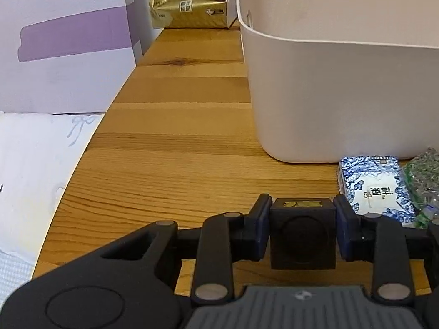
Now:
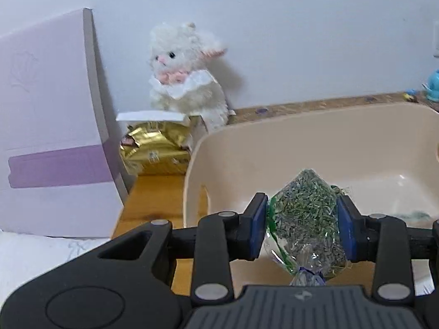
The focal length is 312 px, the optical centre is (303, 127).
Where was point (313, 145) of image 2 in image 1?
[366, 0]
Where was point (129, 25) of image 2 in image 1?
out of view
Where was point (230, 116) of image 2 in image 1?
out of view
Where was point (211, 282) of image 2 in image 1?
on the gripper
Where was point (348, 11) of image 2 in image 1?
out of view
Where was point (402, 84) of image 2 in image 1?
out of view
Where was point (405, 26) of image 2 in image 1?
out of view
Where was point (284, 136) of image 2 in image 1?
out of view
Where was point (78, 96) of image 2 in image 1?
out of view
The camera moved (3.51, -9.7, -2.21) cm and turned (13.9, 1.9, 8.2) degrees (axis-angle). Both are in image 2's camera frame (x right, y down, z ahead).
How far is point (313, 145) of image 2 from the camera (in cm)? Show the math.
In image 1: (366, 0)
Lens distortion: too large to triangulate
Depth: about 40.5 cm
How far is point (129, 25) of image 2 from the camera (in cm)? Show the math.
In image 1: out of view, so can't triangulate
Depth: about 56.9 cm
